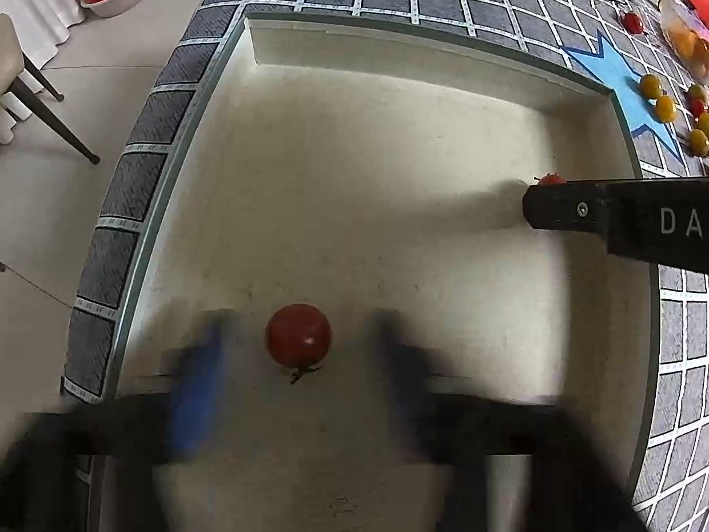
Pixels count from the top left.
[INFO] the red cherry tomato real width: 23 mm.
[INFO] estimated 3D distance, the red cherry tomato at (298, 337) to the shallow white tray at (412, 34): 145 mm.
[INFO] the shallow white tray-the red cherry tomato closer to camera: The red cherry tomato.
